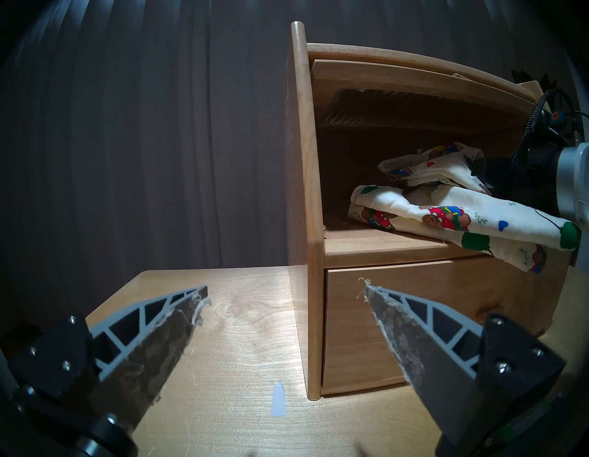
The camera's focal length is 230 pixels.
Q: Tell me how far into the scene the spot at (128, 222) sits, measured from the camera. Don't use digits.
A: Forty-one inches.
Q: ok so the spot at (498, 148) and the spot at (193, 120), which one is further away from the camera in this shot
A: The spot at (193, 120).
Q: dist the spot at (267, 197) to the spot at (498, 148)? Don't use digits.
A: Thirty-five inches.
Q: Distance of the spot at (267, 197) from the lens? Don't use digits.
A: Forty-two inches.
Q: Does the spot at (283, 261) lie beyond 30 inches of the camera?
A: Yes.
